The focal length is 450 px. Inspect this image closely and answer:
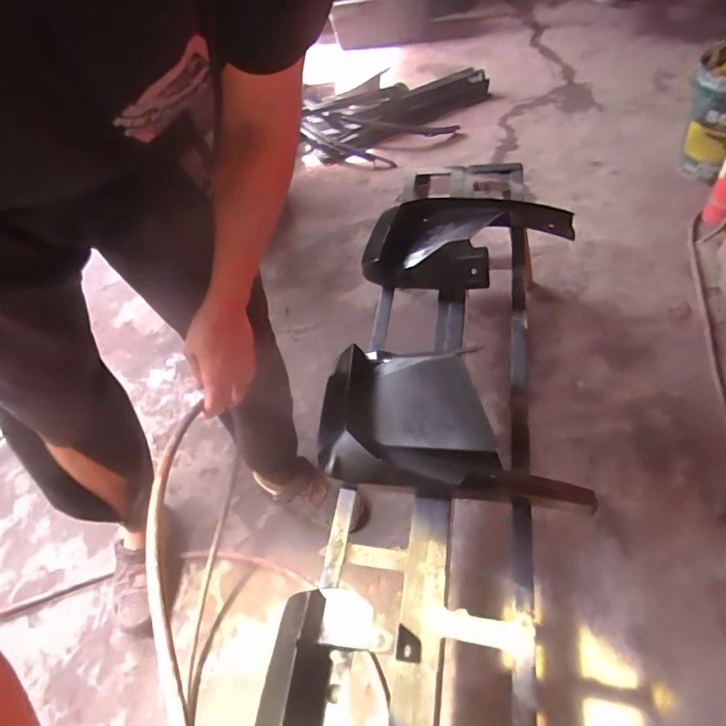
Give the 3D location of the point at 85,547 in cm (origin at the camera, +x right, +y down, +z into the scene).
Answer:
(-63.6, 42.2, 104.1)

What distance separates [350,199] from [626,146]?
0.954m

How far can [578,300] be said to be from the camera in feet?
3.979

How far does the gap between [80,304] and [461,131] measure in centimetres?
164.1

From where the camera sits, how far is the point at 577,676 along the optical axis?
75.1 cm

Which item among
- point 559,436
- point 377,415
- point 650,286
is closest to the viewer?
point 377,415

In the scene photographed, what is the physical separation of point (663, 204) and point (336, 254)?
99.9 cm

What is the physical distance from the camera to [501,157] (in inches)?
67.68

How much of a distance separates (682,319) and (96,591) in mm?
1476

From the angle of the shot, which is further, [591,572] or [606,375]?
[606,375]

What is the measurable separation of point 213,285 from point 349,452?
0.974ft

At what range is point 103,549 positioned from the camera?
1.007m

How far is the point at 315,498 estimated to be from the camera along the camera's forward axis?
97.3 centimetres

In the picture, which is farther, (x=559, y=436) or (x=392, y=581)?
(x=559, y=436)

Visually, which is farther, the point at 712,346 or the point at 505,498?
the point at 712,346

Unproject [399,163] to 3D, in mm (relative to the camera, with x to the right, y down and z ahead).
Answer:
(140, -768, 1745)

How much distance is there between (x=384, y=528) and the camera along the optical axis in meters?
0.961

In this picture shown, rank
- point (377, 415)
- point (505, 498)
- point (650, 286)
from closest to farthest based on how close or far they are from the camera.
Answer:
1. point (505, 498)
2. point (377, 415)
3. point (650, 286)

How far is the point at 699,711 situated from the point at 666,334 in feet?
2.643

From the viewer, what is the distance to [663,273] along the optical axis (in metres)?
1.220

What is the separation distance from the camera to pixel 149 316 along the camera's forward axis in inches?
56.29

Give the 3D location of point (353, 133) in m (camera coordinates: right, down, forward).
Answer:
(-0.039, -0.925, 1.830)

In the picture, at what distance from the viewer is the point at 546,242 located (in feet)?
4.574
